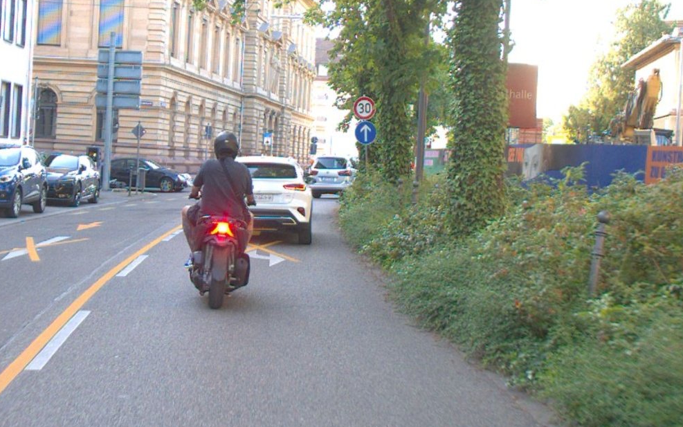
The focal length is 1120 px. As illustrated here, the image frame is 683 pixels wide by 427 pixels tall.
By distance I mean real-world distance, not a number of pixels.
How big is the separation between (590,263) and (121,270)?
6.52 metres

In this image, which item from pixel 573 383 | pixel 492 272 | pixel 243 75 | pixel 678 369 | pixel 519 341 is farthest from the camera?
pixel 243 75

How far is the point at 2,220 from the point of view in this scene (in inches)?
908

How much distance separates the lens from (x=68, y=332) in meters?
9.31

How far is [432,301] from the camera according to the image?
10603mm

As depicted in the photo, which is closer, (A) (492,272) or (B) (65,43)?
(A) (492,272)

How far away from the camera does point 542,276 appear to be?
824cm

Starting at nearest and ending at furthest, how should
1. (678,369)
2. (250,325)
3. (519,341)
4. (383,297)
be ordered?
1. (678,369)
2. (519,341)
3. (250,325)
4. (383,297)

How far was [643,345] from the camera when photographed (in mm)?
5771

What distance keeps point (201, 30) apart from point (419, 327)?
56.6 metres

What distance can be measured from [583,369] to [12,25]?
38.0 m

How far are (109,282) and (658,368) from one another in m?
8.37

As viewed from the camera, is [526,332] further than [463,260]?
No

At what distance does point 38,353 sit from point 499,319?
3.47 meters

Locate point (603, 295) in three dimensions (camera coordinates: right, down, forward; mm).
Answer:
(1887, 566, 8383)

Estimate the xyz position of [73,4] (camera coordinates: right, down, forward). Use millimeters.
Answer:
(-13816, -10297, 56402)

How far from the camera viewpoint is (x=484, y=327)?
335 inches

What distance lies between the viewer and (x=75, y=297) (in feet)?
37.5

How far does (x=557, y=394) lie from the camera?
7.18 metres

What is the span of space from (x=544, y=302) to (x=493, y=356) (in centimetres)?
68

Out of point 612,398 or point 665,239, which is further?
point 665,239

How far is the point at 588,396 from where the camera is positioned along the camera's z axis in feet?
21.1

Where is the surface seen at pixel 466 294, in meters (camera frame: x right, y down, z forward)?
(0.94, 0.58, 8.68)
